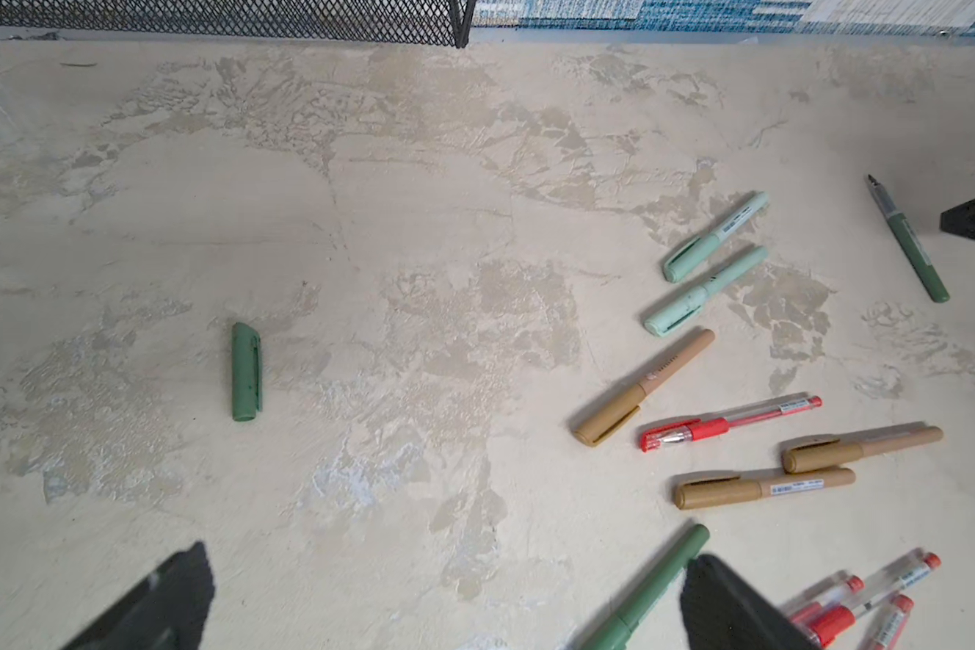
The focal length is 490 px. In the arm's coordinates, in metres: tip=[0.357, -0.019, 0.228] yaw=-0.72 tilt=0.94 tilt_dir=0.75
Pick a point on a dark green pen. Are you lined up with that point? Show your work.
Dark green pen: at (625, 619)
Where the gripper would land, going straight down: (390, 577)
Error right in the picture ≈ 0.136 m
Error up in the picture ≈ -0.022 m
Picture right, in the arm's axes = (cos(yaw), sin(yaw)) = (cos(-0.72), sin(-0.72)) = (0.752, -0.659)
Picture up, in the arm's axes = (-sin(yaw), cos(yaw)) = (0.659, 0.752)
Move = error right × picture right + error up × picture up = 0.136 × (0.752, -0.659) + (-0.022) × (0.659, 0.752) = (0.088, -0.106) m
Goal = tip + move = (0.357, -0.019) + (0.088, -0.106) = (0.445, -0.125) m
Distance to move = √(0.088² + (-0.106)²) = 0.138 m
Lined up (within 0.02 m)? 0.138 ≥ 0.02, so no
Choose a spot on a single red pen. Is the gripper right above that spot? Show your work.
Single red pen: at (730, 423)
Where the gripper would land, going straight down: (390, 577)
Error right in the picture ≈ 0.234 m
Error up in the picture ≈ 0.087 m
Picture right, in the arm's axes = (cos(yaw), sin(yaw)) = (cos(-0.72), sin(-0.72)) = (0.752, -0.659)
Picture up, in the arm's axes = (-sin(yaw), cos(yaw)) = (0.659, 0.752)
Move = error right × picture right + error up × picture up = 0.234 × (0.752, -0.659) + 0.087 × (0.659, 0.752) = (0.233, -0.089) m
Goal = tip + move = (0.357, -0.019) + (0.233, -0.089) = (0.590, -0.108) m
Distance to move = √(0.233² + (-0.089)²) = 0.249 m
Lined up (within 0.02 m)? 0.249 ≥ 0.02, so no
